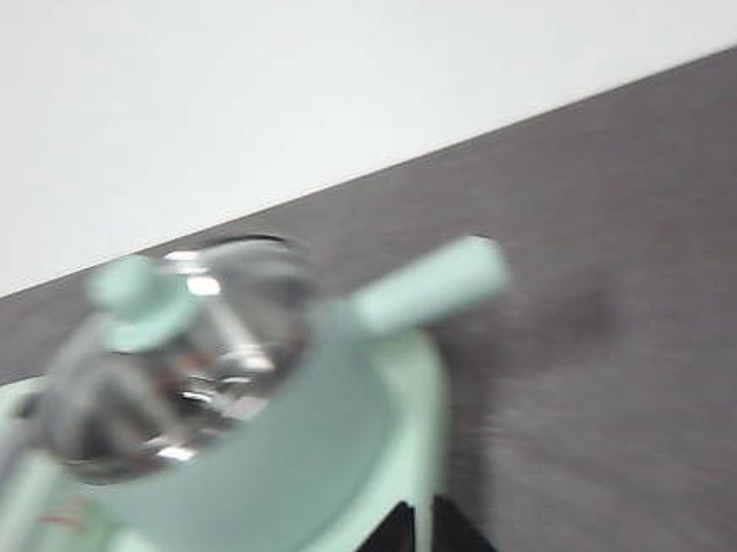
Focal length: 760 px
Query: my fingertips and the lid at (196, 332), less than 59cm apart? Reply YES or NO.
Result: YES
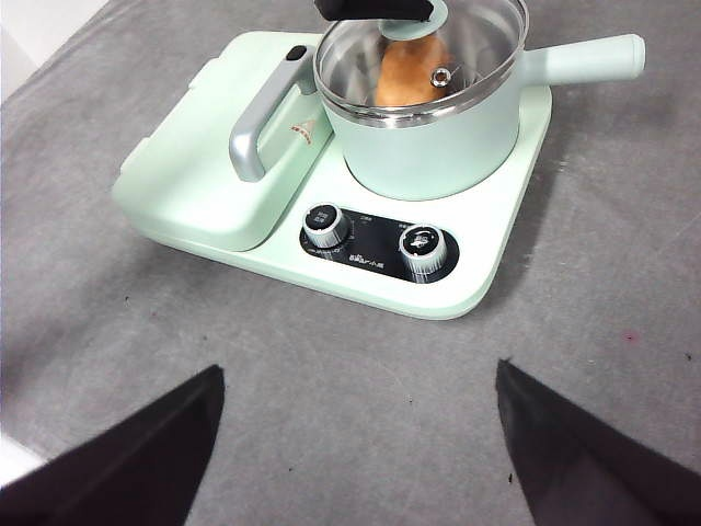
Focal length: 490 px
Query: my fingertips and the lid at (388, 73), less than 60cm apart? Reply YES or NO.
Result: YES
